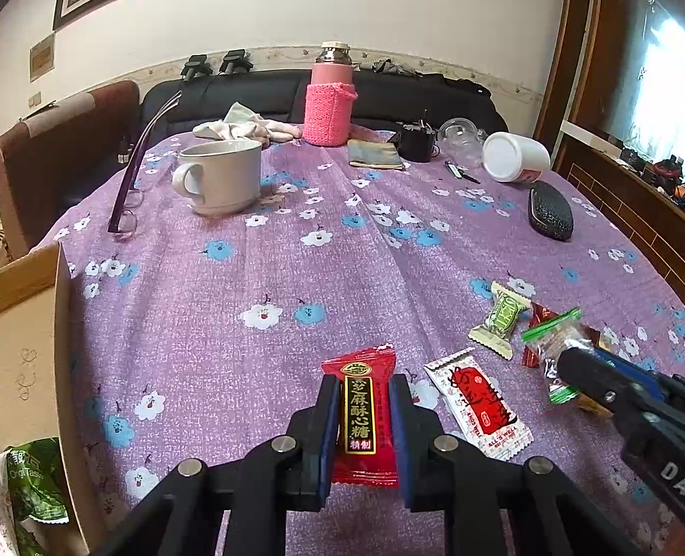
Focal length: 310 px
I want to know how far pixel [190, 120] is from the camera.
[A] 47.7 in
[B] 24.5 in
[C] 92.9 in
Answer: A
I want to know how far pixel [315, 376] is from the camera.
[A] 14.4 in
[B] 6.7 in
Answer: B
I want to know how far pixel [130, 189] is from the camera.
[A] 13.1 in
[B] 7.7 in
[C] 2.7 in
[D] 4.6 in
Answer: A
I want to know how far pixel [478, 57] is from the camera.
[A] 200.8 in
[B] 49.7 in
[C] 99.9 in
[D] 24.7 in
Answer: B
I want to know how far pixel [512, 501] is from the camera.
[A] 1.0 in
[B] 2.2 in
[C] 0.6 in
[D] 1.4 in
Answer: B
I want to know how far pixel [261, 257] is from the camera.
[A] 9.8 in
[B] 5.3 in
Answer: A
